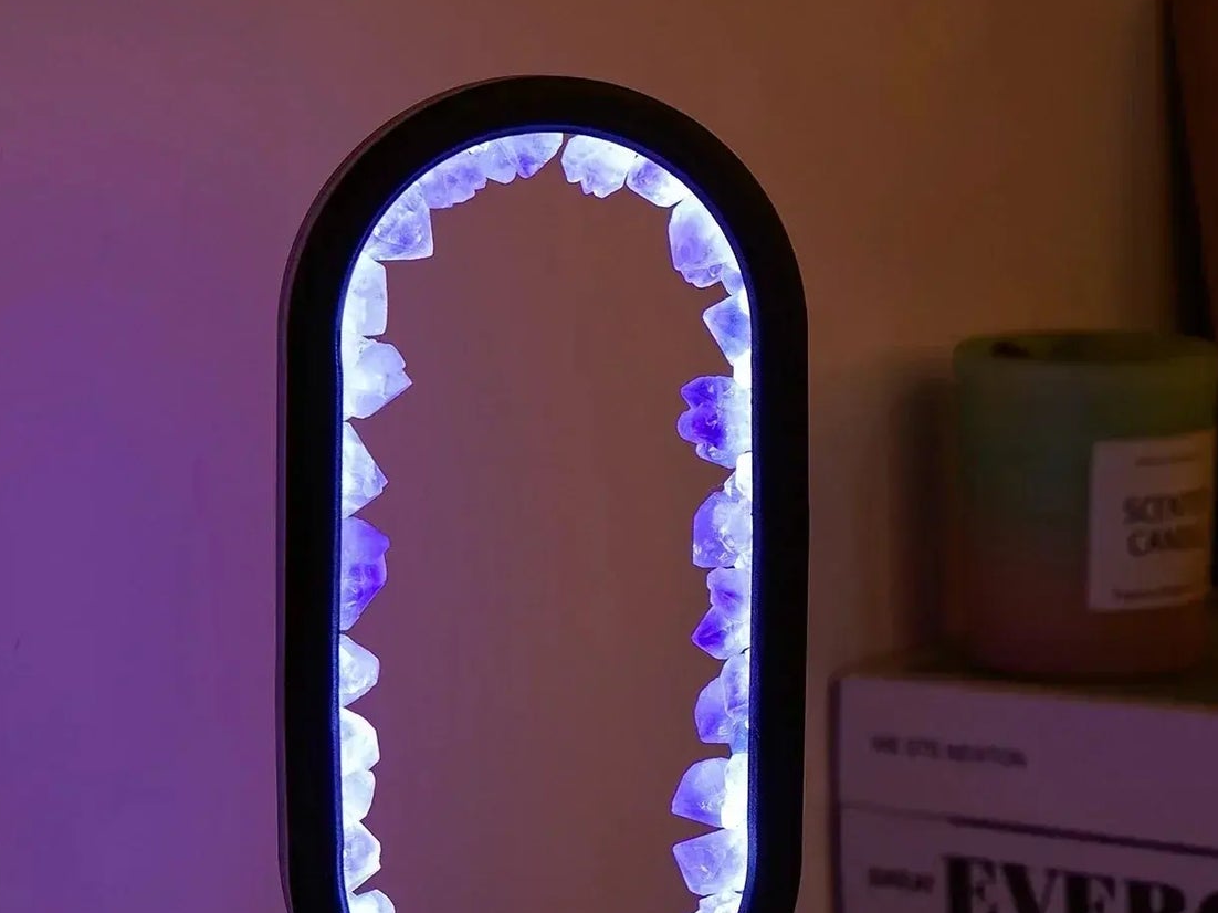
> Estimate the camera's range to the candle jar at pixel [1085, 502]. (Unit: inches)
roughly 39.3 inches
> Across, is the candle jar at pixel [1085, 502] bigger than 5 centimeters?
yes
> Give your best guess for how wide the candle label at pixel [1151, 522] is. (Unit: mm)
roughly 35 millimeters
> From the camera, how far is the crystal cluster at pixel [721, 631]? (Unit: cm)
roughly 72.4 centimeters
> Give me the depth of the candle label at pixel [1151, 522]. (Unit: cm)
roughly 100.2 centimeters
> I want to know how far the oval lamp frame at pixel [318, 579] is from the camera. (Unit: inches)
roughly 27.1 inches
